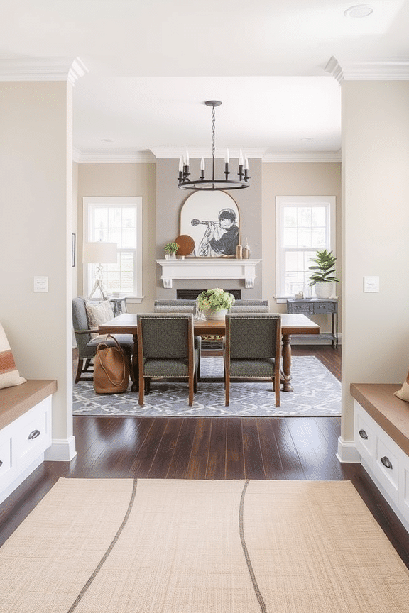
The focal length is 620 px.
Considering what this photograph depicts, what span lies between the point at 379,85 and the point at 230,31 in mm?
1071

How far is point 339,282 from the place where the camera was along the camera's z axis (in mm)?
8848

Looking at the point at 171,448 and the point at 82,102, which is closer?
the point at 171,448

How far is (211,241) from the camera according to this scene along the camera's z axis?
8.85m

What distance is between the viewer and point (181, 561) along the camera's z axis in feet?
8.57

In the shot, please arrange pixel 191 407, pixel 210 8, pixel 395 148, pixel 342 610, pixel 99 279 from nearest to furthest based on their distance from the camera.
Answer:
pixel 342 610 → pixel 210 8 → pixel 395 148 → pixel 191 407 → pixel 99 279

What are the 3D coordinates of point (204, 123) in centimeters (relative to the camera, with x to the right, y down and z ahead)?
(-1, -208, 717)

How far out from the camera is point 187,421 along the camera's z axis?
16.6 ft

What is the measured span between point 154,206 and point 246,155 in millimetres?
1497

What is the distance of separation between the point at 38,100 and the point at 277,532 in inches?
118

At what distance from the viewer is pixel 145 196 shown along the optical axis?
9.06 m

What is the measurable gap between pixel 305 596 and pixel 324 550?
0.42 metres

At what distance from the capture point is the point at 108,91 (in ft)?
19.2

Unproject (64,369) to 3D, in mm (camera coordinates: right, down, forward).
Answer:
(-921, 420, 4073)

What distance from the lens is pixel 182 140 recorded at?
821cm

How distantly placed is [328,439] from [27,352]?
2214mm

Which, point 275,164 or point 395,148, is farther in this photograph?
point 275,164

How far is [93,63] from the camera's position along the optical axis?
4.06m

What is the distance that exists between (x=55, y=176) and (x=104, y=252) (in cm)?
366

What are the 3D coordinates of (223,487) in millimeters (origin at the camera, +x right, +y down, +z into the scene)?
(106, 1034, 3518)

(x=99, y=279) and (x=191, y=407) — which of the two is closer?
(x=191, y=407)

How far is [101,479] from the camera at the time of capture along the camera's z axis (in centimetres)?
366

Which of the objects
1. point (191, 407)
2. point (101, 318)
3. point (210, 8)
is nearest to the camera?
point (210, 8)
